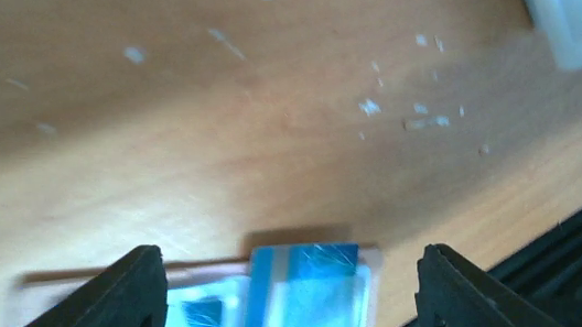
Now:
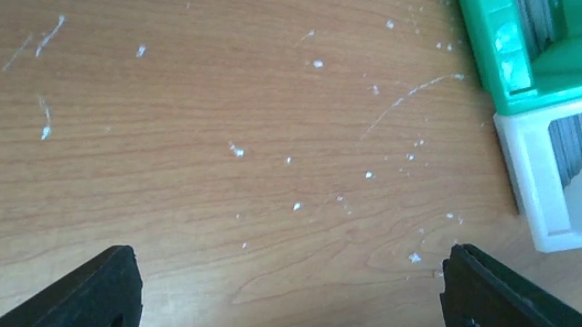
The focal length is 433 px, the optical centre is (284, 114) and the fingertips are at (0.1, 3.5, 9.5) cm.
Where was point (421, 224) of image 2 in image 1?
[371, 56]
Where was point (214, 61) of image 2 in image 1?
out of view
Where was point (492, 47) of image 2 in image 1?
out of view
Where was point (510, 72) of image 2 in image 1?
out of view
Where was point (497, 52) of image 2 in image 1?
out of view
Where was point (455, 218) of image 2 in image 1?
[432, 43]
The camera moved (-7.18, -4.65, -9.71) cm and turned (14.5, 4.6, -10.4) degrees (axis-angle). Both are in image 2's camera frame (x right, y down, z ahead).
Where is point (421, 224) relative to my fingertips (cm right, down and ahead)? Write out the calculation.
Match in image 1: (371, 56)
Lens distortion: small
Corrected for the turn = (371, 56) rotated by (-14.5, -4.6, 10.4) degrees = (335, 179)
Disparity in x = 335 − 421 = -86 px
Pixels from centre = 335 − 284 = 51 px
Depth = (focal length × move right − pixels from centre × move ahead) / disparity = (433 × (-7.18) − 51 × (-9.71)) / (-86) = (-3108.94 − (-495.21)) / (-86) = -2613.73 / (-86) = 30.4 cm
Right of the camera = (x − centre x) × depth / focal length = (421 − 284) × 30.4 / 433 = 9.6 cm
Down from the camera = (y − centre y) × depth / focal length = (224 − 114) × 30.4 / 433 = 7.7 cm
Offset = (right, down, depth) − fingertips = (9.6, 7.7, 30.4) − (0.1, 3.5, 9.5) = (9.5, 4.2, 20.9) cm
Would the fingertips close on that exact spot? no
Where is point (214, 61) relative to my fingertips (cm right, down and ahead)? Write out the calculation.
Match in image 1: out of view, so can't triangulate
Estimated depth ≈ 22.1 cm
Right of the camera = (x − centre x) × depth / focal length = (214 − 284) × 22.1 / 433 = -3.6 cm
Down from the camera = (y − centre y) × depth / focal length = (61 − 114) × 22.1 / 433 = -2.7 cm
Offset = (right, down, depth) − fingertips = (-3.6, -2.7, 22.1) − (0.1, 3.5, 9.5) = (-3.7, -6.2, 12.6) cm
Would the fingertips close on that exact spot? no
